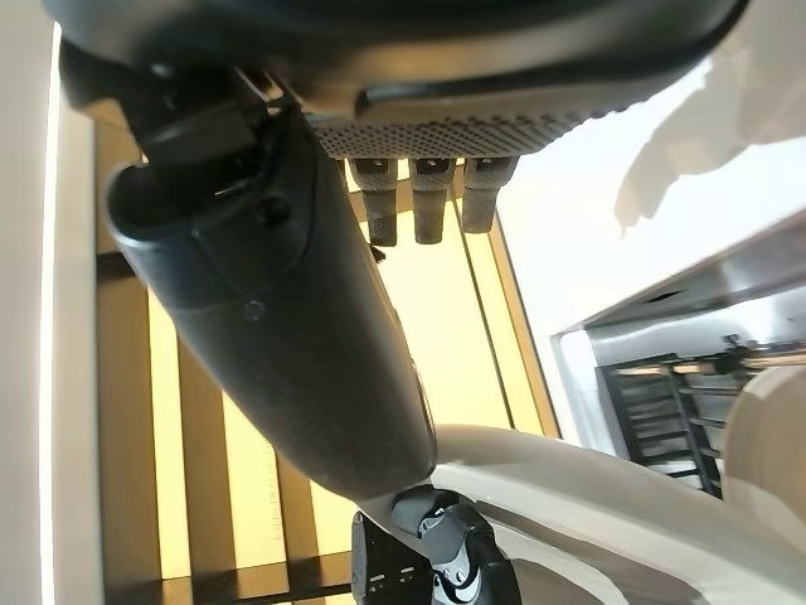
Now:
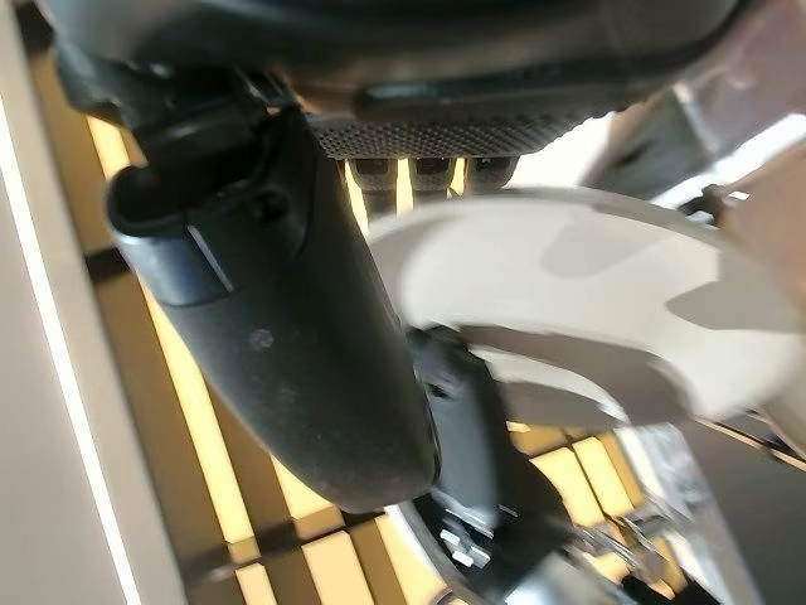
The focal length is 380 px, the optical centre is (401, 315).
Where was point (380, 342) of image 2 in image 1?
on the gripper
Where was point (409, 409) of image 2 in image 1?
on the gripper
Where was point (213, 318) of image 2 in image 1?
on the gripper
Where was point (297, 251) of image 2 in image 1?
on the gripper
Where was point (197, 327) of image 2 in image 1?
on the gripper
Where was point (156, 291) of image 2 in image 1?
on the gripper
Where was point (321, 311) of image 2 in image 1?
on the gripper
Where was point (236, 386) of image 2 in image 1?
on the gripper
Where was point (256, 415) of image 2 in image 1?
on the gripper
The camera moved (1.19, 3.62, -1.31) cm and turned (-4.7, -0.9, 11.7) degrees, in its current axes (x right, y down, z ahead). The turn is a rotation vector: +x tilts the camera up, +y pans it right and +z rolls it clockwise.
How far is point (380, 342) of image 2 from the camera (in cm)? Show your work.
Match in image 1: it moves with the camera, so can't triangulate
Depth by eye ≈ 7.0 cm
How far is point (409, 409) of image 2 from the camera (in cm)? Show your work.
Match in image 1: it moves with the camera, so can't triangulate
Depth by eye ≈ 8.2 cm
